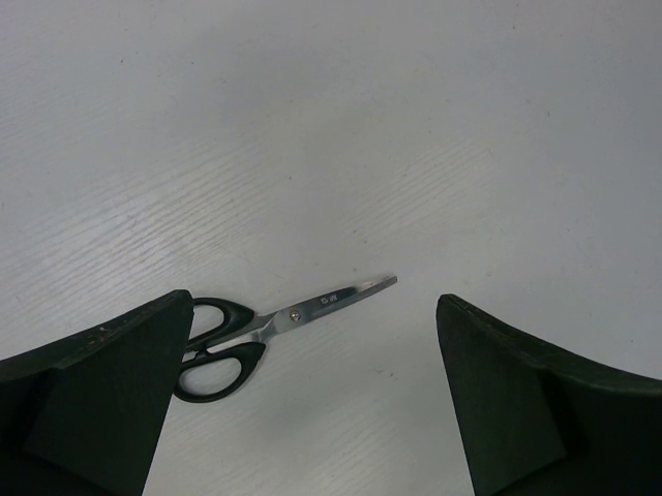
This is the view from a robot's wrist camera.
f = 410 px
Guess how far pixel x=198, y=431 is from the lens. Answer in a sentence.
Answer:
The estimated depth of pixel x=198, y=431 from the camera is 9.9 inches.
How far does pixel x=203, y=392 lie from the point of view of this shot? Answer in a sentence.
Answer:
Relative to the camera, pixel x=203, y=392 sits at a depth of 10.0 inches.
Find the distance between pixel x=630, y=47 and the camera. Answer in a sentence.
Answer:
Pixel x=630, y=47 sits 11.8 inches from the camera.
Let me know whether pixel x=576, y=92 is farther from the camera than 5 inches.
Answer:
yes
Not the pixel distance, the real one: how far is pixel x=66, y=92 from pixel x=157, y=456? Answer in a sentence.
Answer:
The vector from pixel x=66, y=92 to pixel x=157, y=456 has a length of 9.5 inches.
